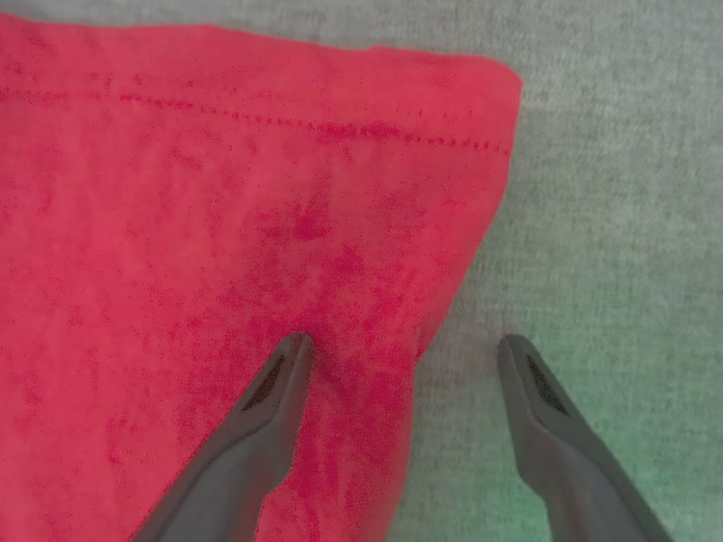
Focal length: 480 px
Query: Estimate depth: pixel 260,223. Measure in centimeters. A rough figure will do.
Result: Approx. 11 cm
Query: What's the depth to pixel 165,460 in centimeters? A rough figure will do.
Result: Approx. 12 cm
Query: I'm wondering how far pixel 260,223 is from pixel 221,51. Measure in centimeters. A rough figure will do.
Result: Approx. 4 cm
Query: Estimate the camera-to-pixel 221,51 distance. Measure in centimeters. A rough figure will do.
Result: Approx. 11 cm
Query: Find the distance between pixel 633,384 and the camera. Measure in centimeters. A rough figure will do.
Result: Approx. 10 cm
